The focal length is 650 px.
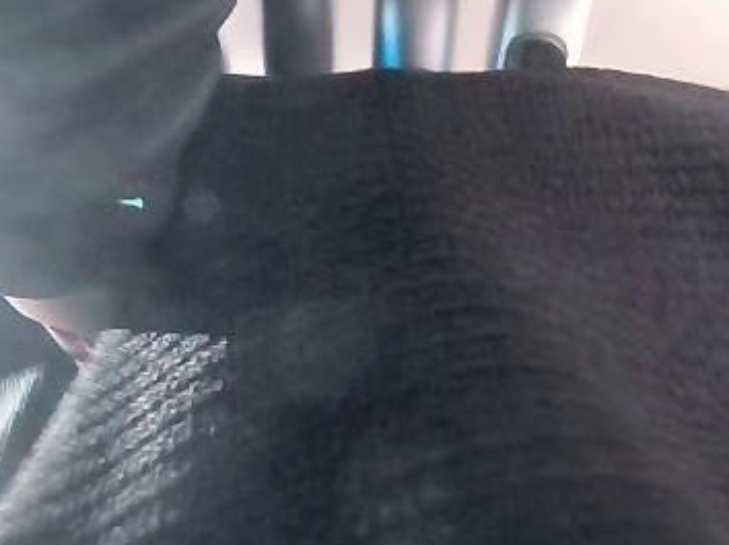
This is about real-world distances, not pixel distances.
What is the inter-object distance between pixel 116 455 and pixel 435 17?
0.347ft

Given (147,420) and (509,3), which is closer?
(147,420)

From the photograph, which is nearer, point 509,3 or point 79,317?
point 79,317

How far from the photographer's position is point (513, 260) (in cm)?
7.8

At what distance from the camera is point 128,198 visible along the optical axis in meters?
0.076

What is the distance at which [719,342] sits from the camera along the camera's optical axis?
3.18 inches

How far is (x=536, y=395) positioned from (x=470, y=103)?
5.0 cm

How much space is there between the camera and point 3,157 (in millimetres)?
64

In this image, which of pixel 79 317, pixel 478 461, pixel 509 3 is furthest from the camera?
pixel 509 3

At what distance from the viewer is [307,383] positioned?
7.1cm

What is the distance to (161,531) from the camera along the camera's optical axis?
0.211 feet

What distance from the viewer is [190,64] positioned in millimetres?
71

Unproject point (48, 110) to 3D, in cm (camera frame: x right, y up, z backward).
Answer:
(-3.1, 1.6, -6.2)

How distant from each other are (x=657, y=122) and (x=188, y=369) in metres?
0.077

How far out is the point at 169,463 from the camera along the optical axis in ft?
0.225

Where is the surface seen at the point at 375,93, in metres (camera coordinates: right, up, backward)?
(0.001, 0.027, -0.096)

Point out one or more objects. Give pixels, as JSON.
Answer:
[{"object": "black garment", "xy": [532, 381]}]
